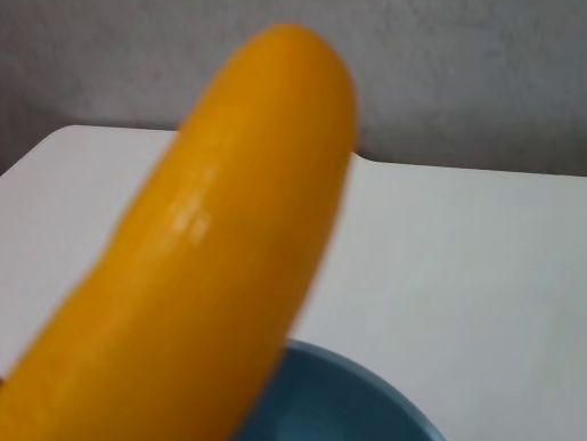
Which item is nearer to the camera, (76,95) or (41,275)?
(41,275)

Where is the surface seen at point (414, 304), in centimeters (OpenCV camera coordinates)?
(7.8, 5.4, 44.0)

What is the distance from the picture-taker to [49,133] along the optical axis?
0.90 metres

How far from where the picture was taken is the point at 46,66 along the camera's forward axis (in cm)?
77.8

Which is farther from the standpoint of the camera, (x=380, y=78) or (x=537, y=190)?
(x=380, y=78)

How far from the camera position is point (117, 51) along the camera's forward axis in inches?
27.27

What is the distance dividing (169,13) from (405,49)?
0.735ft

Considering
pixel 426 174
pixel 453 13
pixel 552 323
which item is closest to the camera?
pixel 552 323

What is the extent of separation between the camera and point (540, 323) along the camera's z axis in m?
0.40

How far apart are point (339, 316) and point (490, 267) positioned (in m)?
0.10

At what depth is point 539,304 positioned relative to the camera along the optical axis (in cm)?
40.6

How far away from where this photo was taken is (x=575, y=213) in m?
0.45

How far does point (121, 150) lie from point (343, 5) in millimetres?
338

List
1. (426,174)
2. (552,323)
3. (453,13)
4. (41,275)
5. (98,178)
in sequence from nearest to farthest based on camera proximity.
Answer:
(552,323)
(453,13)
(426,174)
(41,275)
(98,178)

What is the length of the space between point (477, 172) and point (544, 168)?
0.06 meters

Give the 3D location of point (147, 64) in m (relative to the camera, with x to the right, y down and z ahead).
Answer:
(-0.142, -0.153, 0.684)

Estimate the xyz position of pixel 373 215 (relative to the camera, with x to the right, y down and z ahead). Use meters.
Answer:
(0.060, -0.003, 0.520)

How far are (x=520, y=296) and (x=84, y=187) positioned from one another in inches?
18.45

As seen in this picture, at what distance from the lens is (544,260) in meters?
0.43

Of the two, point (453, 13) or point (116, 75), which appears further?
point (116, 75)

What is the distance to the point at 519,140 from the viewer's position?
1.696 ft

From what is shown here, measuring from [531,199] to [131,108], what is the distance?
1.492 ft

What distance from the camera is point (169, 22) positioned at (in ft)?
2.04
